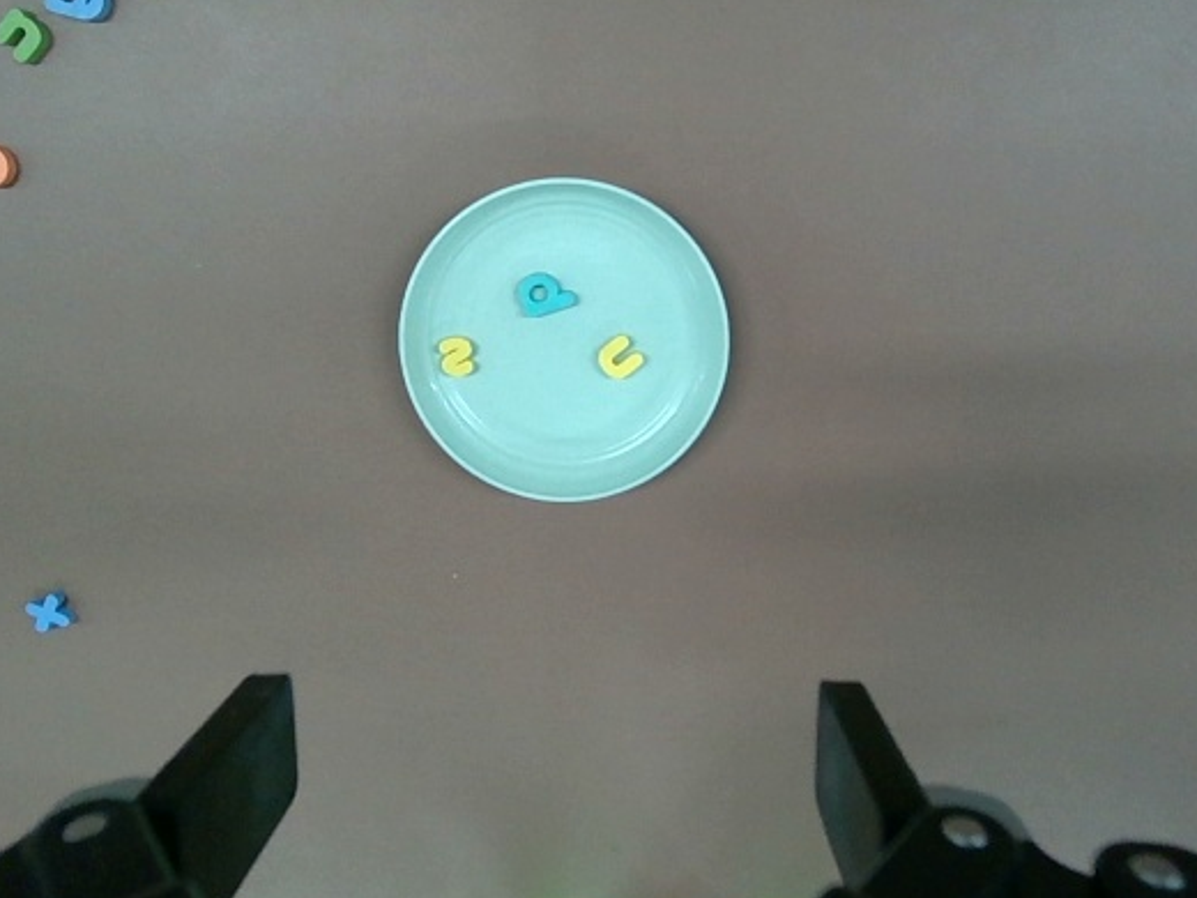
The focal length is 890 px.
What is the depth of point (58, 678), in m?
0.621
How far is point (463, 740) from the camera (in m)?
0.630
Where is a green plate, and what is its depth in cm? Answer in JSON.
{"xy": [562, 445], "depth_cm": 57.3}
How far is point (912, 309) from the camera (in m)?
0.557
